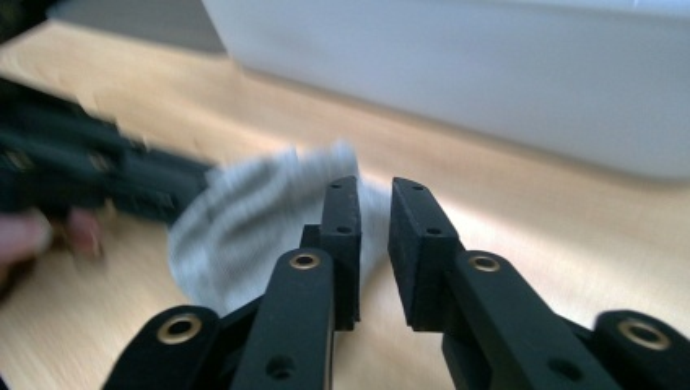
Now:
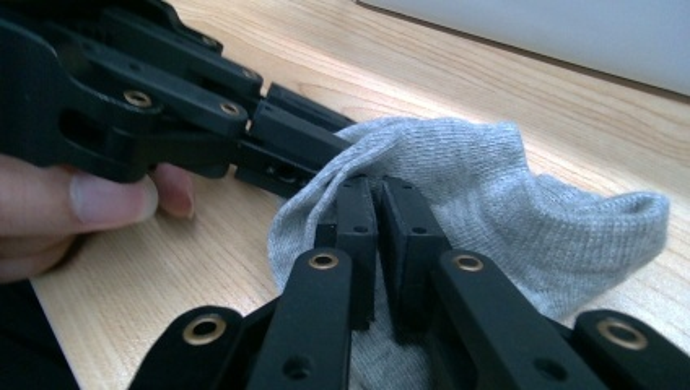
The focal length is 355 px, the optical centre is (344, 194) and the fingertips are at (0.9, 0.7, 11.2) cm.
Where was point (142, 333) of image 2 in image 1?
[66, 349]
